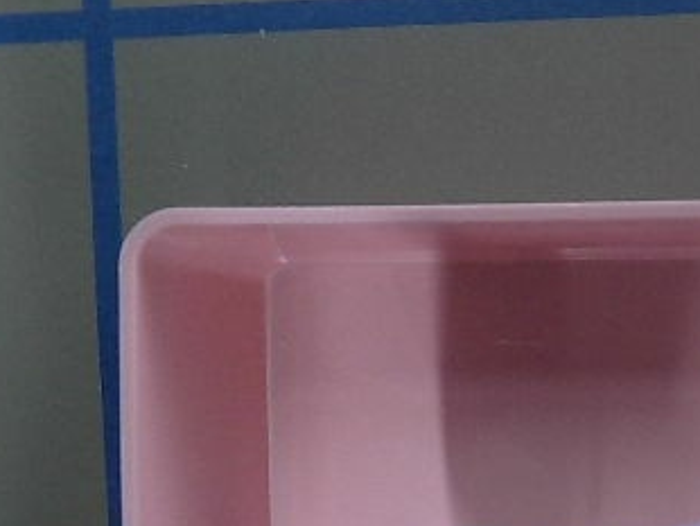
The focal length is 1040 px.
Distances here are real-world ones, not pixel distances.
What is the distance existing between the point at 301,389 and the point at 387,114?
98 millimetres

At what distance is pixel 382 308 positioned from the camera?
1.169 ft

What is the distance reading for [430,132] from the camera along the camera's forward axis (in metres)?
0.358

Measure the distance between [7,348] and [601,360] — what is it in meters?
0.207

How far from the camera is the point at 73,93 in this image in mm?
380

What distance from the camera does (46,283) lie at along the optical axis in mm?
381

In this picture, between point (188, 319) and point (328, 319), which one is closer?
point (188, 319)

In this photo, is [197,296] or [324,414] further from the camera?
[324,414]

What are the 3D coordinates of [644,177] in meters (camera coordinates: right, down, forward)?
(0.098, -0.029, 0.345)

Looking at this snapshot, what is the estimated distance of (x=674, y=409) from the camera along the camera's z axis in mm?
338

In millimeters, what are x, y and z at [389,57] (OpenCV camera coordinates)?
(14, -69, 360)

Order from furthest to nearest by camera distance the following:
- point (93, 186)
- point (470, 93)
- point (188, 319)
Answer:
point (93, 186), point (470, 93), point (188, 319)

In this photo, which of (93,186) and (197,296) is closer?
(197,296)

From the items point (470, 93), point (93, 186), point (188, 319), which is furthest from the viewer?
point (93, 186)

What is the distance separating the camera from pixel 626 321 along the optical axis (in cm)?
34.1

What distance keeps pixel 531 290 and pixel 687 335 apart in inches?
2.13

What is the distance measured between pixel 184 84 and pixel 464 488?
168 millimetres

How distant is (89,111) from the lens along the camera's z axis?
0.379 meters

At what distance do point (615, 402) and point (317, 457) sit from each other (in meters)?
0.104

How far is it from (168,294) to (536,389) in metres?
0.130

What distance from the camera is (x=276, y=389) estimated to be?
361 millimetres

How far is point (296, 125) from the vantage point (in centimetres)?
36.6

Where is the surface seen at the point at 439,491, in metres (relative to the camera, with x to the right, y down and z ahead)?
(0.030, 0.078, 0.352)
